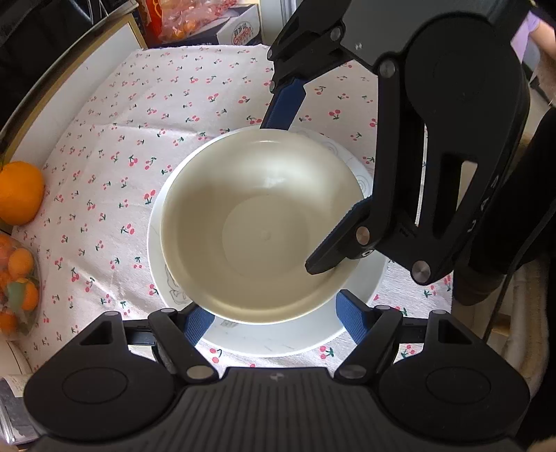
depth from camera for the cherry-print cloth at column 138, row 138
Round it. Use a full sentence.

Along the camera's viewing axis, the cherry-print cloth at column 138, row 138 is 10 inches out.

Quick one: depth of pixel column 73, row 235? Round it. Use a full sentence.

The camera is separated from pixel column 73, row 235 by 9 inches.

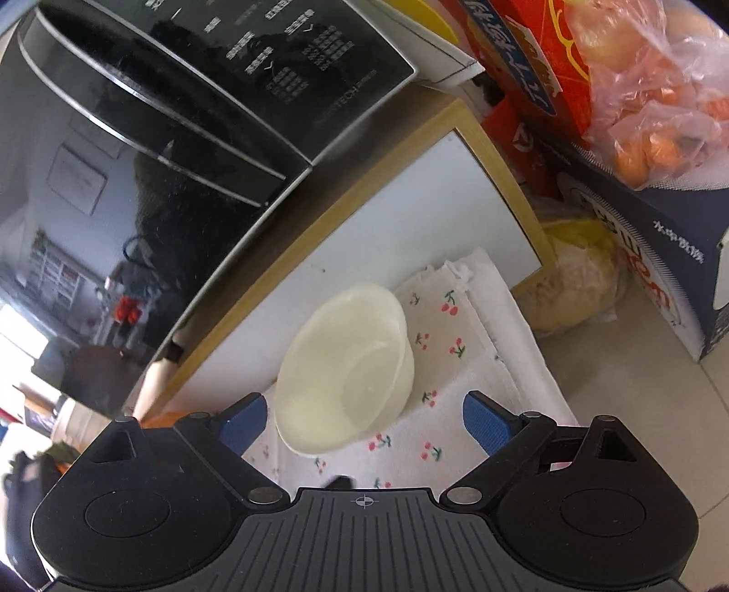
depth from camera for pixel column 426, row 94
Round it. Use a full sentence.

Along the camera's viewing axis, pixel column 426, row 94 is 8 inches out.

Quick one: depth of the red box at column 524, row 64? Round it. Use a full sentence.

The camera is separated from the red box at column 524, row 64 by 10 inches.

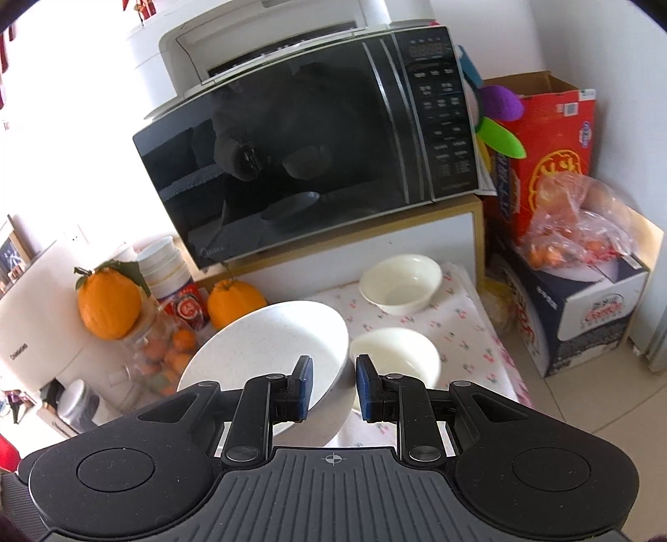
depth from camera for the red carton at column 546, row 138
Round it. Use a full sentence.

Along the camera's viewing axis, the red carton at column 546, row 138 is 17 inches out.

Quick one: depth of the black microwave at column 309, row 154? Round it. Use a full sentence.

The camera is separated from the black microwave at column 309, row 154 by 15 inches.

